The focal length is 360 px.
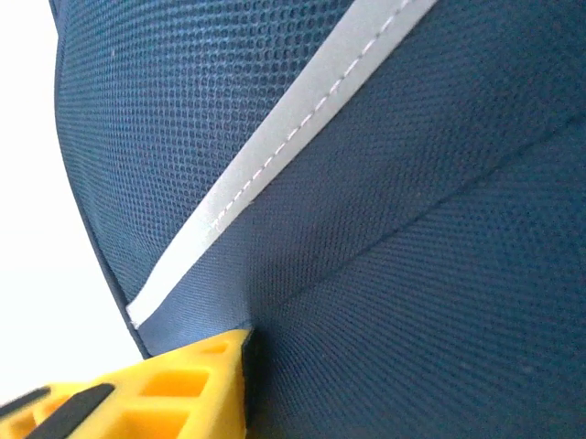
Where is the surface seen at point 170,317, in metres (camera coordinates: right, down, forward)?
(-0.039, 0.032, 0.117)

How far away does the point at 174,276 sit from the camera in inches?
4.20

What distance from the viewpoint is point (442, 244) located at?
0.060 metres

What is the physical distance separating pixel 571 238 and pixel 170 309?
105 millimetres

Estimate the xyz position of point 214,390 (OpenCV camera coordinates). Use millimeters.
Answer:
(-13, 30, 62)

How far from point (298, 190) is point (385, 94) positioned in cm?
2.5

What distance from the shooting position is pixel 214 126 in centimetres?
7.9

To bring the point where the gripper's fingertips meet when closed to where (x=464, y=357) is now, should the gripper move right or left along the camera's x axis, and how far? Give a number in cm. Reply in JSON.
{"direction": "right", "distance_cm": 2.6}

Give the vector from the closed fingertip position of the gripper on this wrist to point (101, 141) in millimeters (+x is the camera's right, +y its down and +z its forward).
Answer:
(-58, -57, 12)

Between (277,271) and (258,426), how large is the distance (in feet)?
0.111

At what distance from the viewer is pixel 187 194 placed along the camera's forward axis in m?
0.090

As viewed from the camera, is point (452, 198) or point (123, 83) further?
point (123, 83)

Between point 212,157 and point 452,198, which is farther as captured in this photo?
point 212,157

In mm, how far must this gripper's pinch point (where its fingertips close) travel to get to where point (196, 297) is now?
33

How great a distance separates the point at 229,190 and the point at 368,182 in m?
0.033

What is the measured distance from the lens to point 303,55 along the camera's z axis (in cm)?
6.4

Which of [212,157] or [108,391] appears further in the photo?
[212,157]

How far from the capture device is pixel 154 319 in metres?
0.124

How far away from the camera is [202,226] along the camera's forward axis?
0.092 m

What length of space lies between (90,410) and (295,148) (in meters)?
0.057

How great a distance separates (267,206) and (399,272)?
0.103 feet

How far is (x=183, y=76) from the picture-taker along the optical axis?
80 millimetres

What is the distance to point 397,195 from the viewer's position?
0.214 feet

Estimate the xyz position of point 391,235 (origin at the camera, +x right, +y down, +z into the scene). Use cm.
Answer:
(1.9, 0.3, 6.8)
